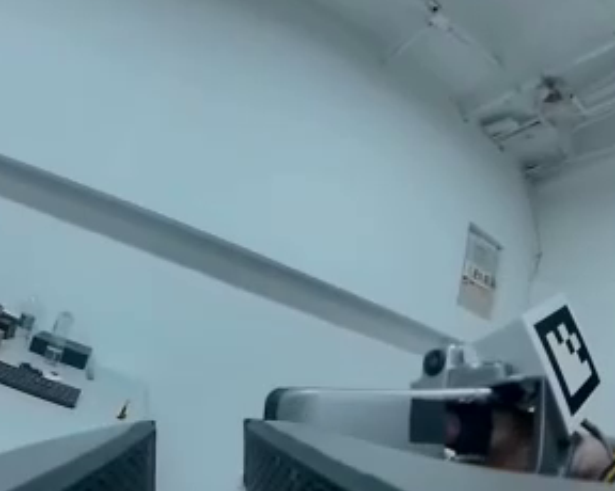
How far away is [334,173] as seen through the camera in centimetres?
168.1

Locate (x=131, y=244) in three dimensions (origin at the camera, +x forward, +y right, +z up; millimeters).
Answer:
(1279, -771, 12)

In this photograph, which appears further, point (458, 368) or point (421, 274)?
point (421, 274)

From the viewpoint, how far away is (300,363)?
5.274 feet

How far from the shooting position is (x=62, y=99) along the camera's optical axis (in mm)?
1071

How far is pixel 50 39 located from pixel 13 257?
42.35 inches

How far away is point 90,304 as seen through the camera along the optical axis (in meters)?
1.156

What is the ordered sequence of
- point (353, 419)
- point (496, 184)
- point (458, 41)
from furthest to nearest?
1. point (496, 184)
2. point (458, 41)
3. point (353, 419)

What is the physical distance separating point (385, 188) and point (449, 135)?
0.809 meters

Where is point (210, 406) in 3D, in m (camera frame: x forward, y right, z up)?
(1.355, -0.421, -0.763)

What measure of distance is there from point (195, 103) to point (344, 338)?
1.419 m

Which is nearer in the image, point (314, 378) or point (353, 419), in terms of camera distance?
point (353, 419)

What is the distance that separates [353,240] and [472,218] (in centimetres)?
105.8

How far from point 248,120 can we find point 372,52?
1.077 meters

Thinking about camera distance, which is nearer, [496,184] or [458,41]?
[458,41]

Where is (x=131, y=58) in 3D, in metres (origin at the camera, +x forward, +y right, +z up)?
(1.245, -0.764, 0.909)

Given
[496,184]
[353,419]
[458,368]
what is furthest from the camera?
[496,184]

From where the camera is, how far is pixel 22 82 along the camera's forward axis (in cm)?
98.2

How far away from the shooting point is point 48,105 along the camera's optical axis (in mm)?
1035

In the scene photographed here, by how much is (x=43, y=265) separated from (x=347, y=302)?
154.1 cm

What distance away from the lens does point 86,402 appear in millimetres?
749

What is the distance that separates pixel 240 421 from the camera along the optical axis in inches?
55.76

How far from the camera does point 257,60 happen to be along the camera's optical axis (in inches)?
61.51
